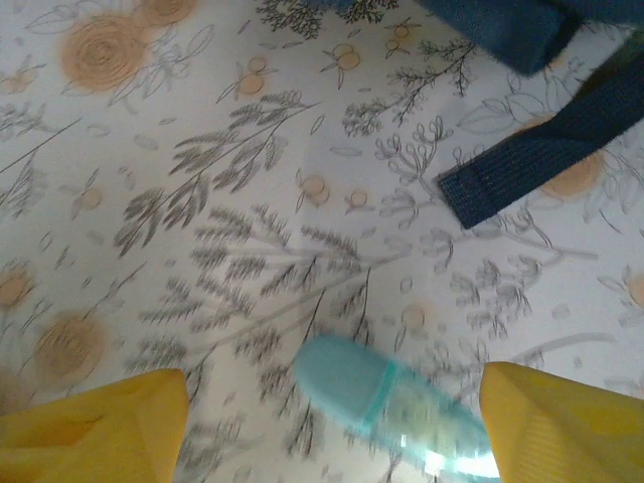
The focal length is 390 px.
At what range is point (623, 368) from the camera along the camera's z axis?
0.489ft

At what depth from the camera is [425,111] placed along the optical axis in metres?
0.18

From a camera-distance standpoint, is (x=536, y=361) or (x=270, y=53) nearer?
(x=536, y=361)

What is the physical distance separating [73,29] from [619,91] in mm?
263

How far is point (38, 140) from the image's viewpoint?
18.1 cm

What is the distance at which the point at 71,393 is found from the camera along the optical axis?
0.501 feet

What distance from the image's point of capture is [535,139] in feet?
0.56

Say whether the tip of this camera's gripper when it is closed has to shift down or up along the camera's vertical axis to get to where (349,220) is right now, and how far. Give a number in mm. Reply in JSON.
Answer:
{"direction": "up", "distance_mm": 43}

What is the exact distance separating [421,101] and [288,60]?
0.217ft

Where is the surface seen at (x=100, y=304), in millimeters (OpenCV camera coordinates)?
(-93, 26, 161)

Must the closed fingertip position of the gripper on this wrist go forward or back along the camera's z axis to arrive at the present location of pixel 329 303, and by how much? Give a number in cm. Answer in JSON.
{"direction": "forward", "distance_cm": 6.5}

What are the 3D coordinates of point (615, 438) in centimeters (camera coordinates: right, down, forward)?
(4.5, 3.1, 6.0)

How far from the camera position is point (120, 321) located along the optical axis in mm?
159

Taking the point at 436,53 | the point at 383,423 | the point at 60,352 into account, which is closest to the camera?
the point at 383,423

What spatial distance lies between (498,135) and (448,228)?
1.99 inches

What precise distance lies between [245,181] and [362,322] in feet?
0.26

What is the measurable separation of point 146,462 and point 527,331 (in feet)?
0.46

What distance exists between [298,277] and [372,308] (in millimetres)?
33

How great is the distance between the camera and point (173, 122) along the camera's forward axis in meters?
0.18

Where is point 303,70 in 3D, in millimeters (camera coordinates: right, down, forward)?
(-11, -81, 186)

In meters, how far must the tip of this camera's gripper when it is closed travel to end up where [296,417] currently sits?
0.07

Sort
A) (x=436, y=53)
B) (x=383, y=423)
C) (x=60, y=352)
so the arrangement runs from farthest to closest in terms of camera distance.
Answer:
1. (x=436, y=53)
2. (x=60, y=352)
3. (x=383, y=423)

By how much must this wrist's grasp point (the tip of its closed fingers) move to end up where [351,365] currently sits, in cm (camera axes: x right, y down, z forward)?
(0.8, 1.0, 4.6)

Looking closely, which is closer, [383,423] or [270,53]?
[383,423]

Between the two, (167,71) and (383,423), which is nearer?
(383,423)

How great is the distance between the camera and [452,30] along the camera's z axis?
0.19 metres

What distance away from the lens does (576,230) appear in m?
0.16
